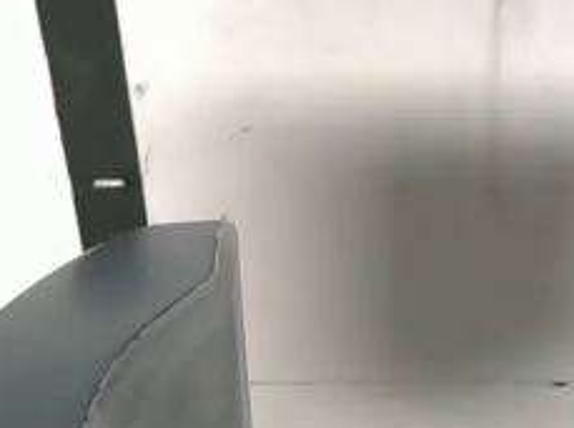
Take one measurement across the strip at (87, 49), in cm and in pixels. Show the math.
True size ≈ 1.9 cm
Endpoints: (47, 56), (121, 44)
Size in pixels = sqrt((121 - 47)^2 + (56 - 44)^2) = 75 px
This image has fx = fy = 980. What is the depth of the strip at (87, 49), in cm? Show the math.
Depth = focal length * true size / size in pixels = 980 * 1.9 / 75 = 24.8 cm
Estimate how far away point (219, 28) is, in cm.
23.9
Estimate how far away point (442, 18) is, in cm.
23.3
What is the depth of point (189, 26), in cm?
23.9
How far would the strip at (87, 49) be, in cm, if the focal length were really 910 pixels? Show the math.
Depth = focal length * true size / size in pixels = 910 * 1.9 / 75 = 23.1 cm
